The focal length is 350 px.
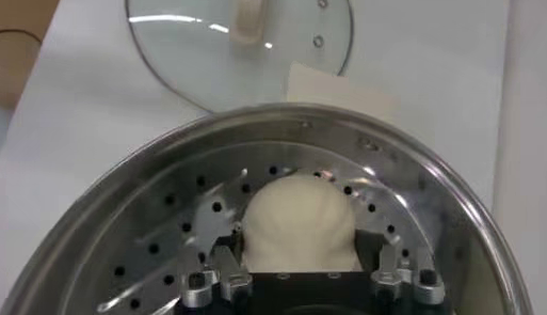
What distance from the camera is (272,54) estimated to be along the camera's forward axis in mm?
447

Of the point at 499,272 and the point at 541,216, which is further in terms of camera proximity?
the point at 541,216

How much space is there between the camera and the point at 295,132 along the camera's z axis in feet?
0.844

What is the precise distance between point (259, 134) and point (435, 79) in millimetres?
355

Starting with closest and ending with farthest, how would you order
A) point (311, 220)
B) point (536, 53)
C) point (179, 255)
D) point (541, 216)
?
point (311, 220) → point (179, 255) → point (541, 216) → point (536, 53)

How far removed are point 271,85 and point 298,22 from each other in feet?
0.322

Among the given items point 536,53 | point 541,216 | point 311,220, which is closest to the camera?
point 311,220

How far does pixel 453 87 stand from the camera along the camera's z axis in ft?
1.644

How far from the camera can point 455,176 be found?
0.244 metres

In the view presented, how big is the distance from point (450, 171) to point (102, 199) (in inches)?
9.29

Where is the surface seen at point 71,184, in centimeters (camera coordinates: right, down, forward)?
(-21.2, 2.8, 37.4)

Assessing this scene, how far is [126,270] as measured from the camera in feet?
0.820

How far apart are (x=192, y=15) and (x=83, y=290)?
12.96 inches

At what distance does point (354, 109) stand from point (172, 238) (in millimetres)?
160

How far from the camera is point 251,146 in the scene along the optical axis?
260mm

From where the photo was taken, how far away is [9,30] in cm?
98.6

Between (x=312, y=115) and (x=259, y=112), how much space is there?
0.126 ft

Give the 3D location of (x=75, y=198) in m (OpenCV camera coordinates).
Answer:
(-0.208, 0.042, 0.373)

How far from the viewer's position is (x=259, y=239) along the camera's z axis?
0.702 feet

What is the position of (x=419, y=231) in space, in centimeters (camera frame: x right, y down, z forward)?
(11.4, 5.7, 26.9)

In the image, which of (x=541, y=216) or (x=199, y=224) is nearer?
(x=199, y=224)

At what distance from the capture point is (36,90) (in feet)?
1.258

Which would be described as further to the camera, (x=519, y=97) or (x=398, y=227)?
(x=519, y=97)
